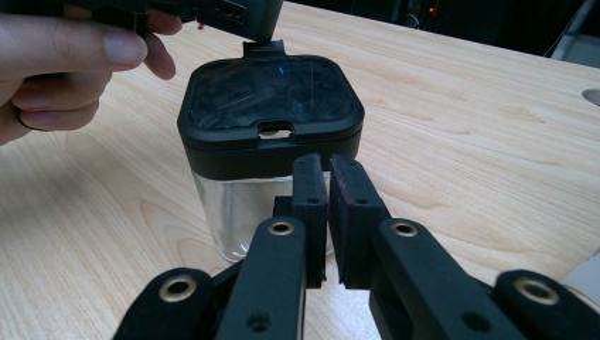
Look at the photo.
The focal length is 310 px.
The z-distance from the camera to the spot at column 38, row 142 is 25.5 centimeters.
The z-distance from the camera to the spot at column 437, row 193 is 20.8 centimeters.
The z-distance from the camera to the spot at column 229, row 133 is 11.5 centimeters.
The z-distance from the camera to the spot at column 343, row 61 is 37.7 centimeters.
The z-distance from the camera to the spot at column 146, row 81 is 34.1 centimeters.
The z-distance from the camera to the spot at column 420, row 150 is 24.3 centimeters.
